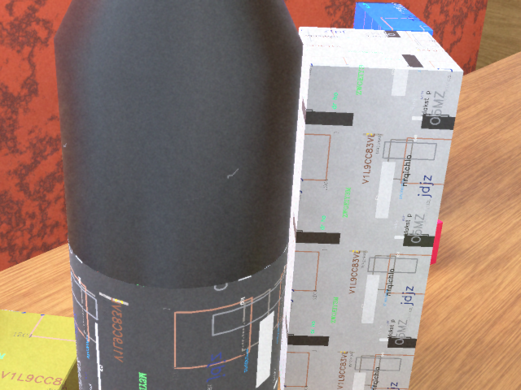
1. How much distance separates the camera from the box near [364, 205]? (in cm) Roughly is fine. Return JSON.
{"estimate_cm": 37}
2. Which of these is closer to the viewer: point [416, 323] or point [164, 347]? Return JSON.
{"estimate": "point [164, 347]"}
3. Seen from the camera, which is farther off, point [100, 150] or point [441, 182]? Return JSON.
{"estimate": "point [441, 182]"}
